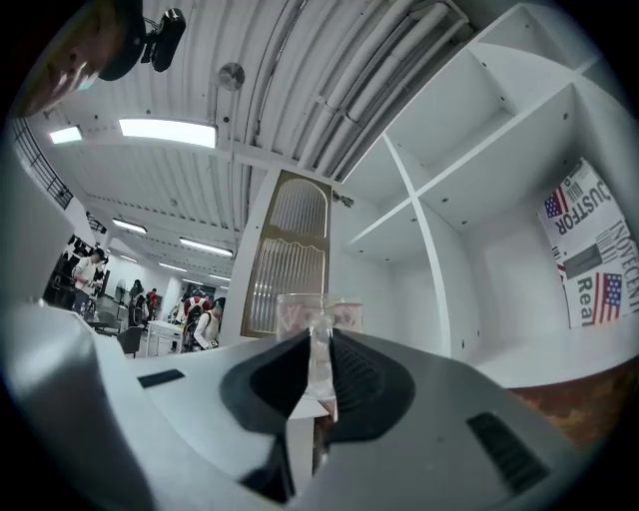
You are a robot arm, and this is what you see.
Need depth of the spot at pixel 196,191 from the camera. In meters, please. Number only.
Answer: 1.863
How far does the camera sit from the spot at pixel 400,256 in meters? Number only.
Answer: 0.513
From this vantage point, how far off is the spot at pixel 259,178 in meters? Number only.
Answer: 1.757
